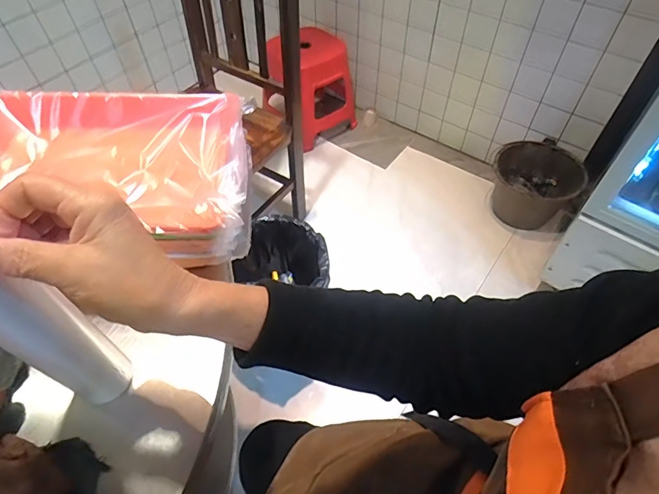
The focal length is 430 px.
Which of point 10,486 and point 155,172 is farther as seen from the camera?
point 155,172

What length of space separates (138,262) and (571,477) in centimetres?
27.1

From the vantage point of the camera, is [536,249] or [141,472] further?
[536,249]

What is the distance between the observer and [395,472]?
53.5cm

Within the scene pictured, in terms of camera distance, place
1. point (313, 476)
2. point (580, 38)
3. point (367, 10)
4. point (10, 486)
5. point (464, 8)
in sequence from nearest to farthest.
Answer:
point (10, 486) → point (313, 476) → point (580, 38) → point (464, 8) → point (367, 10)

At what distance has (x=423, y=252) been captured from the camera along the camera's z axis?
4.773 feet

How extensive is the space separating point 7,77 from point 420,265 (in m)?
1.445

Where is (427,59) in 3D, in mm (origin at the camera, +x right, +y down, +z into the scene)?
(349, -669, 1539)

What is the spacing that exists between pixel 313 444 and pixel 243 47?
940 millimetres

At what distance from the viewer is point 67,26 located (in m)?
1.417

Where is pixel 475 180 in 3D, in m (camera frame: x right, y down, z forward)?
(0.531, -0.241, 1.567)

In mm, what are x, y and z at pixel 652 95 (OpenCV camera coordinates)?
(1088, -512, 1457)

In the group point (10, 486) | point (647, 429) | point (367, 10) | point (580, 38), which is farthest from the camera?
point (367, 10)

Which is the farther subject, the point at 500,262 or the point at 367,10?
the point at 367,10

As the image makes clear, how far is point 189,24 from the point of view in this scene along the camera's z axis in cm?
113.7

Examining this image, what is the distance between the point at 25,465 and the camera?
36.0 centimetres

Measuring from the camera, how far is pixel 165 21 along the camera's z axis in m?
1.683

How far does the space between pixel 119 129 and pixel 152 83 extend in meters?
1.459

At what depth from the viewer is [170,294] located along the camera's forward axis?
26.3 centimetres

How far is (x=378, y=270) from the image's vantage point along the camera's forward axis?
150.6 centimetres

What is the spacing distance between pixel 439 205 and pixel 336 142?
48.8cm

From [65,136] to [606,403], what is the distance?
0.589m

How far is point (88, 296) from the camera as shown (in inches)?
9.55
